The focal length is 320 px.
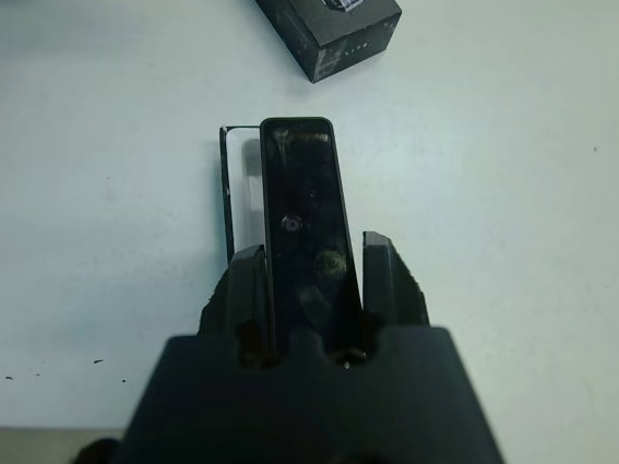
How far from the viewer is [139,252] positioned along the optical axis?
154mm

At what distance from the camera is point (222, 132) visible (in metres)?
0.15

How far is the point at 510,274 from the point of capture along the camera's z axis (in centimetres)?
17.7

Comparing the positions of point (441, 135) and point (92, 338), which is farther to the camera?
point (441, 135)

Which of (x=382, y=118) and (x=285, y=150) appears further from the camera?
(x=382, y=118)

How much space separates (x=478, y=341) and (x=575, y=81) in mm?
193

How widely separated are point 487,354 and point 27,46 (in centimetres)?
29.0

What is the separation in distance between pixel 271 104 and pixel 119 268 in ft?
0.38

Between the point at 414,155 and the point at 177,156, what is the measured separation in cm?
12.9

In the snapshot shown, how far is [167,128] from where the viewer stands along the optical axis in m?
0.17

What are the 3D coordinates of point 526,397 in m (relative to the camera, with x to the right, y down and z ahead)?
(0.114, 0.087, 0.160)

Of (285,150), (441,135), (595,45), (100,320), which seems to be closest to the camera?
(285,150)

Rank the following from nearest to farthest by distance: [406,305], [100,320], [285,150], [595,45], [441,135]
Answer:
[406,305] → [285,150] → [100,320] → [441,135] → [595,45]

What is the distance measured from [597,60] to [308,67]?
0.699ft

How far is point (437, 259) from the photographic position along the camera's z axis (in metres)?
0.17

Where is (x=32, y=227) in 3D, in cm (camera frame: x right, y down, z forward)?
(-12.8, -0.2, 15.1)

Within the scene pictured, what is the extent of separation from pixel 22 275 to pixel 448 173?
0.722ft

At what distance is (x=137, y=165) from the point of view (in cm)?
16.5

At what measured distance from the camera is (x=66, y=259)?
149 millimetres

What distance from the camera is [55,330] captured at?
14.0 centimetres

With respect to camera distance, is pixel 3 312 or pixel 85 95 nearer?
pixel 3 312

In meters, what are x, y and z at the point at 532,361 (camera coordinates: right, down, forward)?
(0.119, 0.069, 0.166)

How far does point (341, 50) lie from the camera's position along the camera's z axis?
0.589ft
